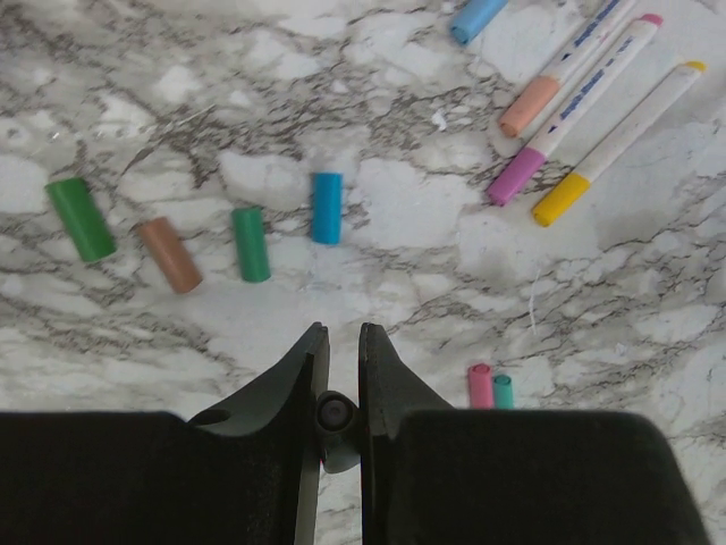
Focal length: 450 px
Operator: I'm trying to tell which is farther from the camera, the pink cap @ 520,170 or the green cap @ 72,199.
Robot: pink cap
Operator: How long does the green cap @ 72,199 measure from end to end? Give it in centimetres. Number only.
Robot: 3.0
